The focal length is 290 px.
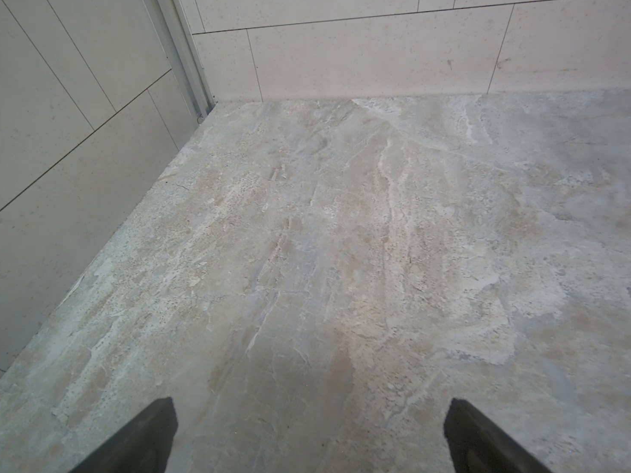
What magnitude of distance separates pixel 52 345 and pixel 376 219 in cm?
24.4

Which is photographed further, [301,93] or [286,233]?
[301,93]

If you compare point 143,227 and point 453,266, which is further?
point 143,227

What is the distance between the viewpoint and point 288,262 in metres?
0.210

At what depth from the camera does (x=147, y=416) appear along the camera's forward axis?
0.260 ft

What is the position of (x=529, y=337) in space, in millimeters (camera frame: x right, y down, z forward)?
(117, 52, 157)

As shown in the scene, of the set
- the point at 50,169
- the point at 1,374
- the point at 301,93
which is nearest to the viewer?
the point at 1,374

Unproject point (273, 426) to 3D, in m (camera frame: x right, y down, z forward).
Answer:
(-0.022, 0.091, 0.146)

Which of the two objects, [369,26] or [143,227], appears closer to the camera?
[143,227]

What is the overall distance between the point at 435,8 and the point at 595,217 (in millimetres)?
239

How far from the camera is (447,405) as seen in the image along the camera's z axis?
142 mm

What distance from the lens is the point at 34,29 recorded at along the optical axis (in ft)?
0.776

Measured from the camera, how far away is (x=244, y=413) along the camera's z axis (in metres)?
0.152

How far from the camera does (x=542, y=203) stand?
8.40 inches

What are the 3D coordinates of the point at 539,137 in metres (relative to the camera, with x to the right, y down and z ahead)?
(0.206, -0.085, 0.267)

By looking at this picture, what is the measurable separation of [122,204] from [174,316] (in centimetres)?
18.5

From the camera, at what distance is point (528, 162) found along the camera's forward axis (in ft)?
0.801

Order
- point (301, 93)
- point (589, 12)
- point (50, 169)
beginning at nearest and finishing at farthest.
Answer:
point (50, 169) → point (589, 12) → point (301, 93)

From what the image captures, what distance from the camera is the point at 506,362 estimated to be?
5.93 inches

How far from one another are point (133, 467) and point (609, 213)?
0.289m

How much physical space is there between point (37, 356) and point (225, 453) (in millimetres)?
153

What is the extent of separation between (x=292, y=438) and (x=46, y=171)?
0.940 ft

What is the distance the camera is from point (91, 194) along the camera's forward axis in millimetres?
284
